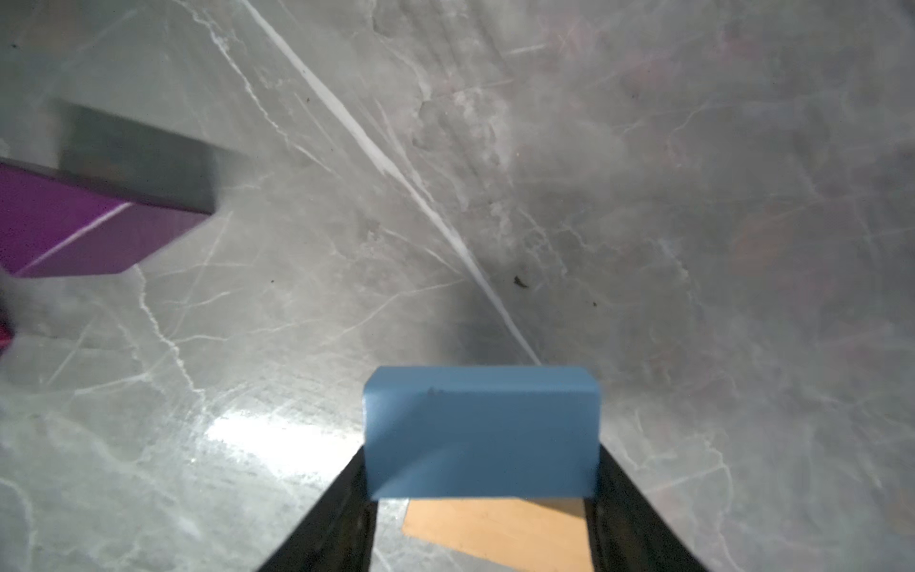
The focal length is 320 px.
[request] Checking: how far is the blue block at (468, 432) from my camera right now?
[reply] 0.079 m
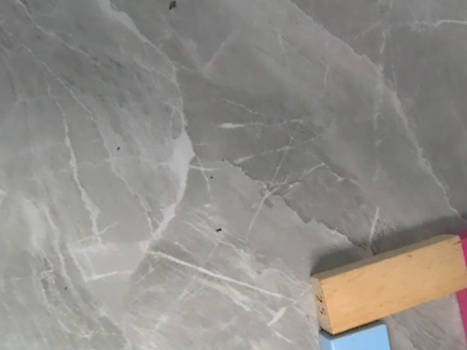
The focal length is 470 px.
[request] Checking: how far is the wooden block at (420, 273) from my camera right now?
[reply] 0.224 m
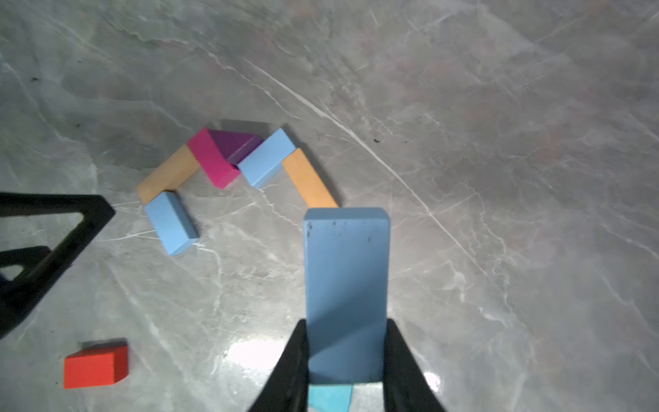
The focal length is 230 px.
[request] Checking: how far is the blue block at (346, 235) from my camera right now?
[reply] 0.074 m
